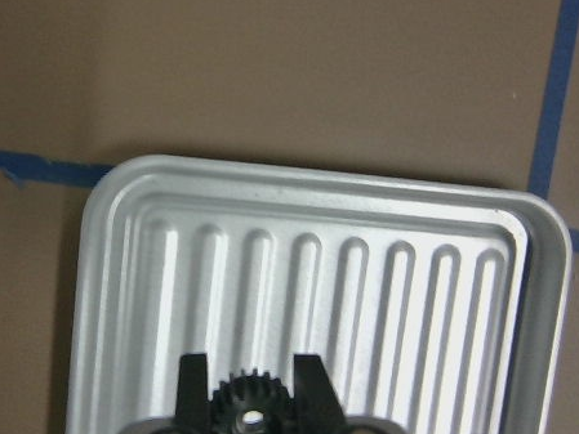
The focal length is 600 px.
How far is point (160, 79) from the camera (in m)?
0.229
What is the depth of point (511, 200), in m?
0.244
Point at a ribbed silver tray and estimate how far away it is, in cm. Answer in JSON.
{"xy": [332, 255], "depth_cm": 24.2}
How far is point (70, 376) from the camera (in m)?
0.233
